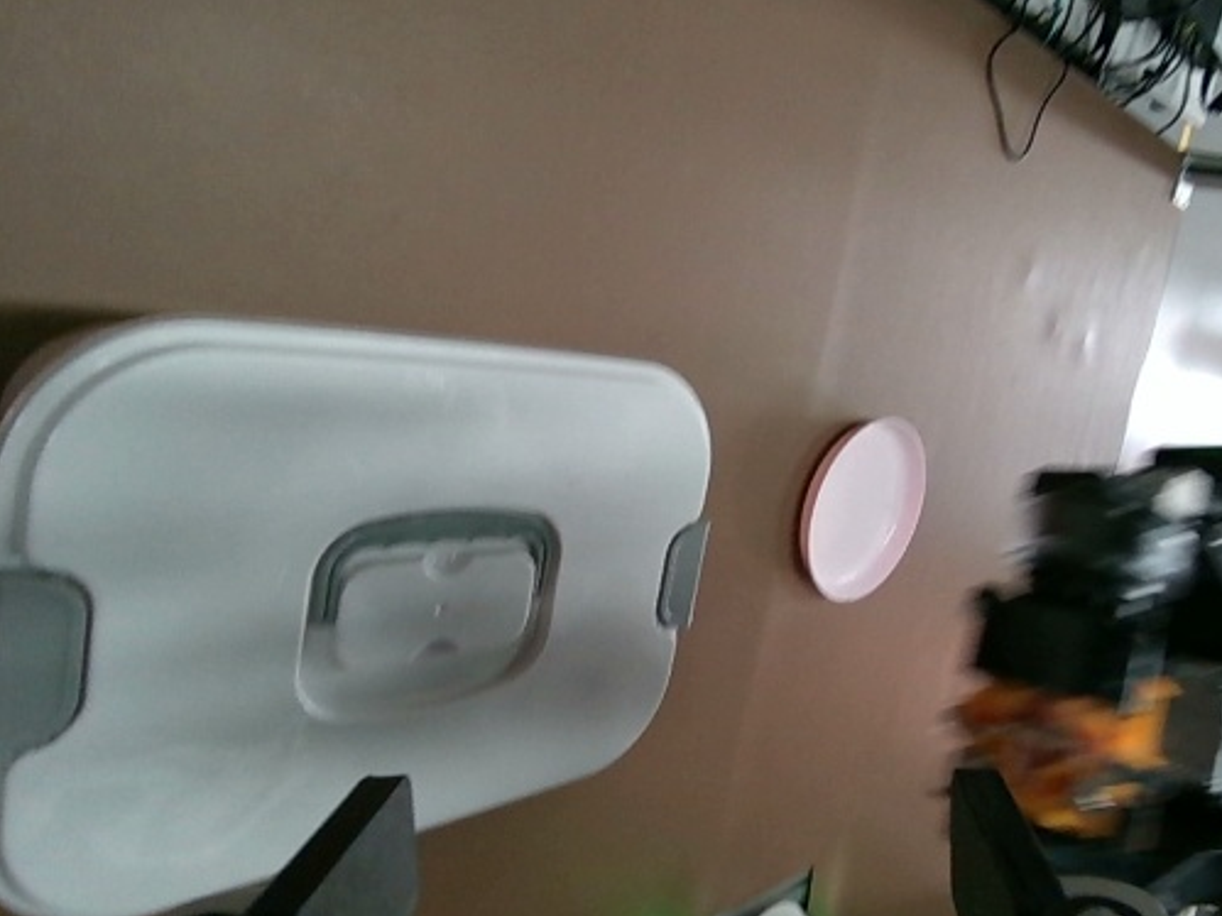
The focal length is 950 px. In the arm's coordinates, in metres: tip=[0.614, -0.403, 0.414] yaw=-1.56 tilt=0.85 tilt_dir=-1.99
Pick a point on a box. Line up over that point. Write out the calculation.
Box: at (204, 427)
Where the gripper would land: (182, 418)
Error right in the picture ≈ 0.007 m
Error up in the picture ≈ -0.005 m
Picture right, in the arm's axes = (cos(yaw), sin(yaw)) = (cos(-1.56), sin(-1.56)) = (0.011, -1.000)
Picture up, in the arm's axes = (-sin(yaw), cos(yaw)) = (1.000, 0.011)
Move = error right × picture right + error up × picture up = 0.007 × (0.011, -1.000) + (-0.005) × (1.000, 0.011) = (-0.005, -0.007) m
New position = tip + move = (0.614, -0.403) + (-0.005, -0.007) = (0.609, -0.410) m
Length of the move = √((-0.005)² + (-0.007)²) = 0.009 m
Lined up before moving (within 0.02 m)? 0.009 < 0.02, so yes
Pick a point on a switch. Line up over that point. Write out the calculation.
Switch: at (1068, 733)
Where the gripper would land: (182, 418)
Error right in the picture ≈ 0.120 m
Error up in the picture ≈ -0.053 m
Picture right, in the arm's axes = (cos(yaw), sin(yaw)) = (cos(-1.56), sin(-1.56)) = (0.011, -1.000)
Picture up, in the arm's axes = (-sin(yaw), cos(yaw)) = (1.000, 0.011)
Move = error right × picture right + error up × picture up = 0.120 × (0.011, -1.000) + (-0.053) × (1.000, 0.011) = (-0.052, -0.121) m
New position = tip + move = (0.614, -0.403) + (-0.052, -0.121) = (0.562, -0.524) m
Length of the move = √((-0.052)² + (-0.121)²) = 0.132 m
Lined up before moving (within 0.02 m)? 0.132 ≥ 0.02, so no
